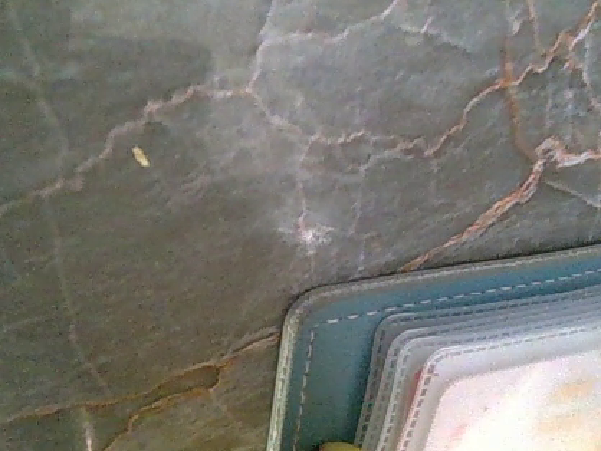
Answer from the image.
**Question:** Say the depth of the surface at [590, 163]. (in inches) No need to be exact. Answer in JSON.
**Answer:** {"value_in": 3}

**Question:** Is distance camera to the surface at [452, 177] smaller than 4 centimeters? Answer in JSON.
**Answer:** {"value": false}

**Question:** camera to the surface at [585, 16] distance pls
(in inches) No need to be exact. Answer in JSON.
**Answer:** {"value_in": 3}

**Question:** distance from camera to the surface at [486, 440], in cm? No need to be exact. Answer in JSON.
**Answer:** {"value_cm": 9}

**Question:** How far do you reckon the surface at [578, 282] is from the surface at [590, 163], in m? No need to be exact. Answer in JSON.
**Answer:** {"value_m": 0.02}

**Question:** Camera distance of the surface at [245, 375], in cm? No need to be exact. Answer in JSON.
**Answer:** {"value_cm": 8}

